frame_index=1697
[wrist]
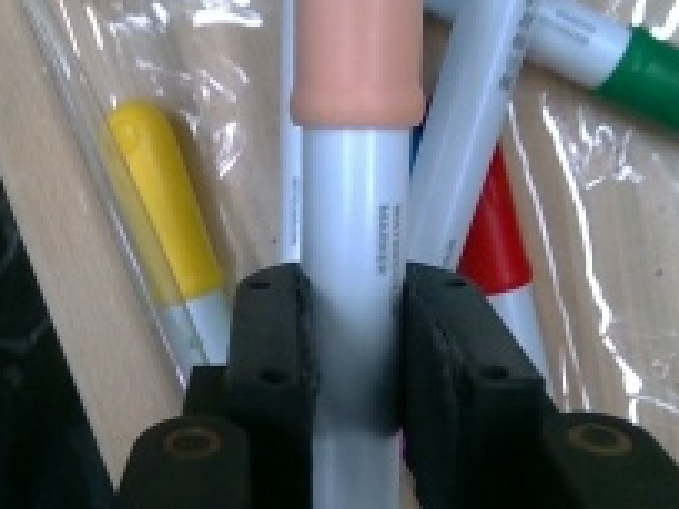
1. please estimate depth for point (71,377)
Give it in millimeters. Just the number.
189
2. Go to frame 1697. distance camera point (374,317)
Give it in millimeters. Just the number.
104
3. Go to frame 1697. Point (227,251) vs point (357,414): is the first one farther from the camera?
yes
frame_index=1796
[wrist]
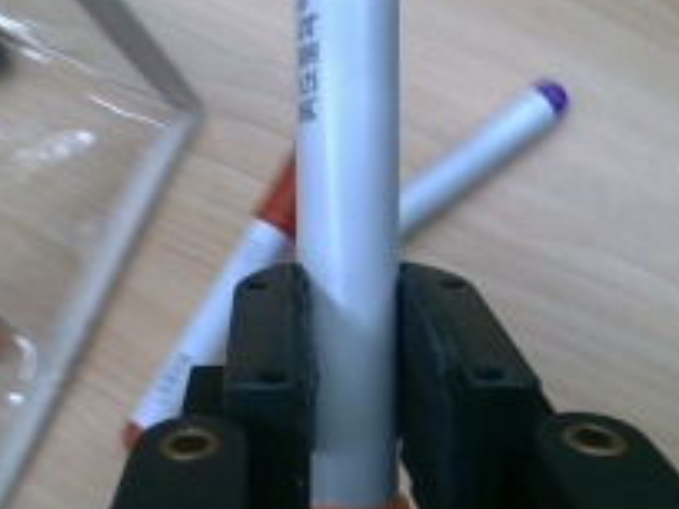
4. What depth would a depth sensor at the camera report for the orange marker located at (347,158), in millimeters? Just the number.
104
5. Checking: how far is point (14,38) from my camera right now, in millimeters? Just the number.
284
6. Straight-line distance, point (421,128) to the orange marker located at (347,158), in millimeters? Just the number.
174
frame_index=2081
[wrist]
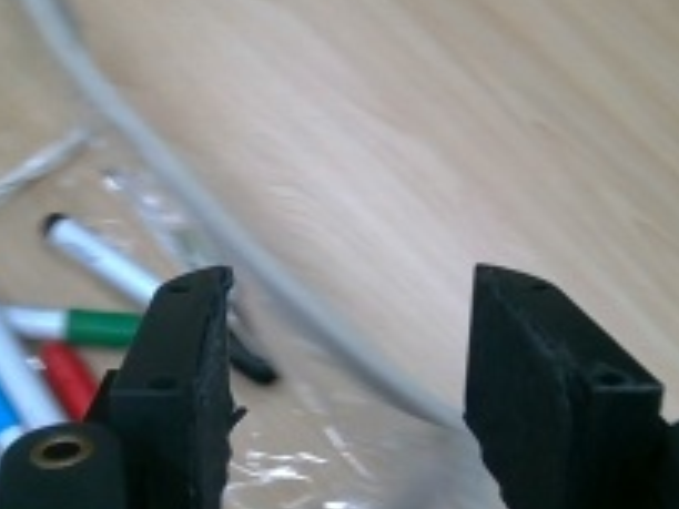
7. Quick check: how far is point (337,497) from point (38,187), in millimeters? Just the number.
210
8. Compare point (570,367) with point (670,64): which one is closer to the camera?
point (570,367)
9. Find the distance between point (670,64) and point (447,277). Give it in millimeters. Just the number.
202
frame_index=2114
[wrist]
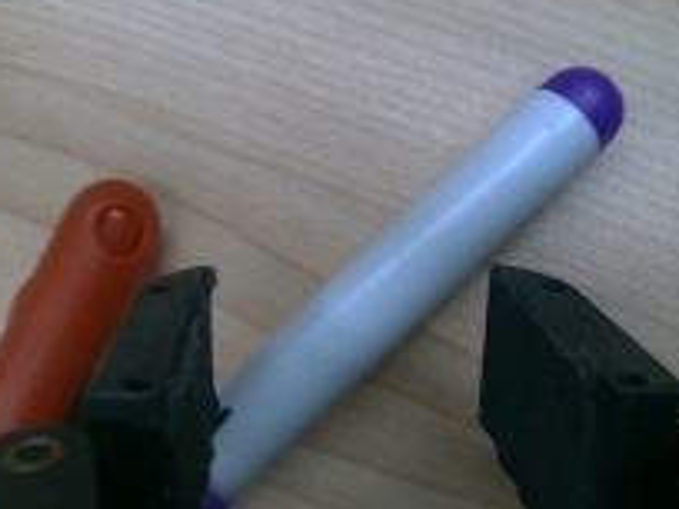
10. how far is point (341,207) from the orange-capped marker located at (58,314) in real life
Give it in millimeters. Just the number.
51
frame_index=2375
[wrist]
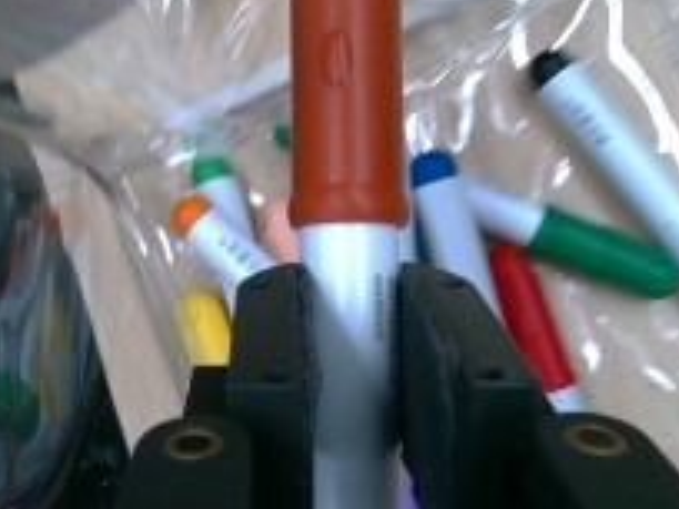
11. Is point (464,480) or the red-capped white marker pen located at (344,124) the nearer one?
point (464,480)
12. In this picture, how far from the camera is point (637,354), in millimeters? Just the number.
236
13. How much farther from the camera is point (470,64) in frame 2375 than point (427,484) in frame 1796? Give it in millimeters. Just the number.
162
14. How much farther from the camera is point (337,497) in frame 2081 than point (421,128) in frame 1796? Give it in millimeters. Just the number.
44
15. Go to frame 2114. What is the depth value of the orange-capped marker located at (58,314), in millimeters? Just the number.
111
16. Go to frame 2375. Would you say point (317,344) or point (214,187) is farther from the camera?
point (214,187)
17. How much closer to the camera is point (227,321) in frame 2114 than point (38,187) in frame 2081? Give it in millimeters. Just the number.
230
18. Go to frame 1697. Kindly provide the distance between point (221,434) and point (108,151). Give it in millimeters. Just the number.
120
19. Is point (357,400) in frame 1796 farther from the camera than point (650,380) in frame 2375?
no
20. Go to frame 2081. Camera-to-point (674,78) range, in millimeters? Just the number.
439
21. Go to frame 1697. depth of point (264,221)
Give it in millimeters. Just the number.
178
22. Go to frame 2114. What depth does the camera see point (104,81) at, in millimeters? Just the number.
134
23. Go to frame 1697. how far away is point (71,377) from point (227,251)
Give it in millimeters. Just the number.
57
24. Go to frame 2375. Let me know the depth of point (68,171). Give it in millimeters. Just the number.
251
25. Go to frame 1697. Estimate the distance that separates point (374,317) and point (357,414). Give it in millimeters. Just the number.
14
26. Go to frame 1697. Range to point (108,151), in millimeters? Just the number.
175
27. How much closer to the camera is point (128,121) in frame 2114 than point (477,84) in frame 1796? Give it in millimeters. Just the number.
144
